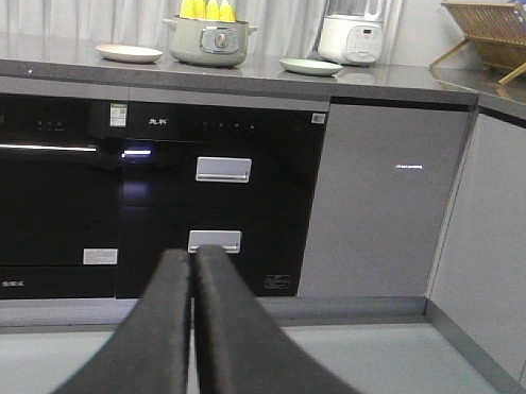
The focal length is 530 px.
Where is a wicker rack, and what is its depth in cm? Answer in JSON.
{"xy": [502, 30], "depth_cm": 195.4}
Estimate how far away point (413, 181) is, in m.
1.663
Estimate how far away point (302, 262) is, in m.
1.668
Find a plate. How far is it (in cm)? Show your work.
Location: (112, 51)
Endpoints: (99, 51), (160, 56)
Apparent size = √((160 - 99)² + (56 - 51)²) = 61 px
Real size ≈ 17.4 cm
Depth = focal length × real size / apparent size = 530 × 17.4 / 61 = 151.2 cm
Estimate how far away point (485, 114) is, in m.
1.570
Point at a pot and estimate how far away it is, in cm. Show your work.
Location: (199, 40)
Endpoints: (170, 39), (247, 45)
Apparent size = √((247 - 170)² + (45 - 39)²) = 77 px
Real size ≈ 23.3 cm
Depth = focal length × real size / apparent size = 530 × 23.3 / 77 = 160.4 cm
